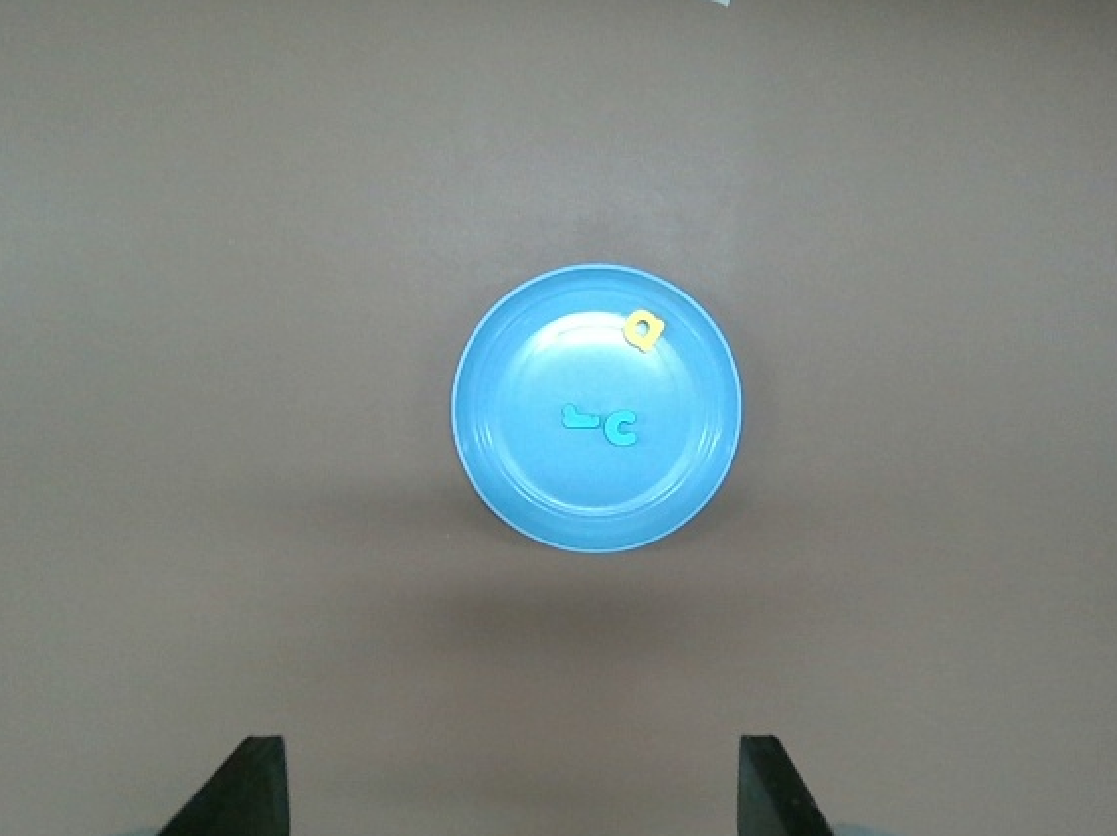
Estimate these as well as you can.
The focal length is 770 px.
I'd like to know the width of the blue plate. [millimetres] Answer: 196
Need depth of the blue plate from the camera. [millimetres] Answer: 537
